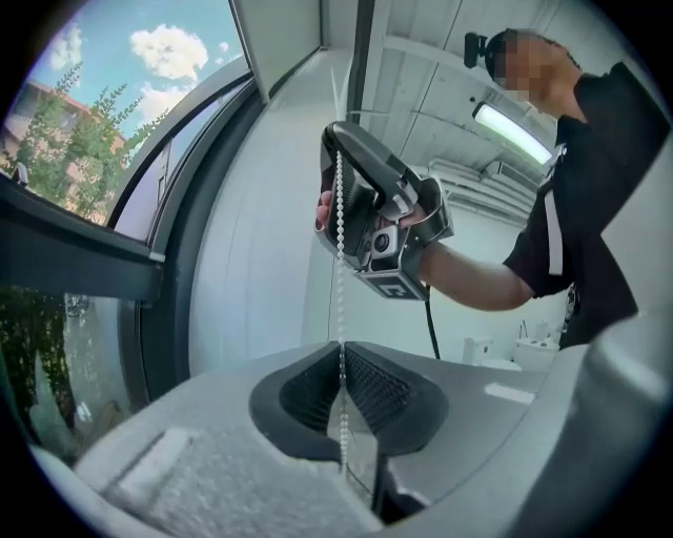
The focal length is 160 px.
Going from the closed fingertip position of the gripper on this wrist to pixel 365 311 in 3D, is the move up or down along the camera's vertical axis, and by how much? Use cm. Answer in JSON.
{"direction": "down", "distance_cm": 42.3}

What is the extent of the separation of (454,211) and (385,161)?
249.7 cm

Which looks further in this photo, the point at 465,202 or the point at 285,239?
the point at 465,202

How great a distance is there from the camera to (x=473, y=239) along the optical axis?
1.825 metres

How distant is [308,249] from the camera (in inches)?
9.94

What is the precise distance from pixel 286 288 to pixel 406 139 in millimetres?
2073

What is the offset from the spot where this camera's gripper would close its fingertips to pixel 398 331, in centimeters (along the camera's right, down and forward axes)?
(65.5, 65.0, 147.6)

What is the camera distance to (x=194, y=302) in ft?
0.777

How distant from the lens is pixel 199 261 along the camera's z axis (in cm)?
25.1

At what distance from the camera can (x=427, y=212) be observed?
141mm

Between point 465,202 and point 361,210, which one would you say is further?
point 465,202

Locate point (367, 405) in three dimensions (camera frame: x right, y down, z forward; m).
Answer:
(0.019, 0.084, 0.077)

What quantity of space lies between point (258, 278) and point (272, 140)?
33.0 centimetres

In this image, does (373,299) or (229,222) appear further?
(373,299)

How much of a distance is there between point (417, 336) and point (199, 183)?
2020mm

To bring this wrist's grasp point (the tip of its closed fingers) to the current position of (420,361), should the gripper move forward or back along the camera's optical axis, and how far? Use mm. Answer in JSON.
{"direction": "back", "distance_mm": 40}

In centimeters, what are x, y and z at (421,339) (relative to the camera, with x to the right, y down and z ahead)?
(94.3, 82.2, 156.2)

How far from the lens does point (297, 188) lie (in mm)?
274

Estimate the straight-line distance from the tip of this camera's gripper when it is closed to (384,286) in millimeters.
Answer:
78

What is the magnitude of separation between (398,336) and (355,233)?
1.734 metres

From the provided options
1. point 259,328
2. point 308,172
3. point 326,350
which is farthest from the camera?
point 308,172

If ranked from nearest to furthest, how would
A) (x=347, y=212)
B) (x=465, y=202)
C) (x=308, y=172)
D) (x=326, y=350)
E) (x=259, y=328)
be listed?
(x=326, y=350) < (x=347, y=212) < (x=259, y=328) < (x=308, y=172) < (x=465, y=202)

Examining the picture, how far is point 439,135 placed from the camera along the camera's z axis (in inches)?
49.04

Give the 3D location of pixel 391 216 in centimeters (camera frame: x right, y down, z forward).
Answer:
(6.0, -5.4, 16.4)

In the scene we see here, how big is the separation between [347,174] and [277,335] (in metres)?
0.246

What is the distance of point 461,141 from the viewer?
3.995 ft

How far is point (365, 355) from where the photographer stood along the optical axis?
0.085m
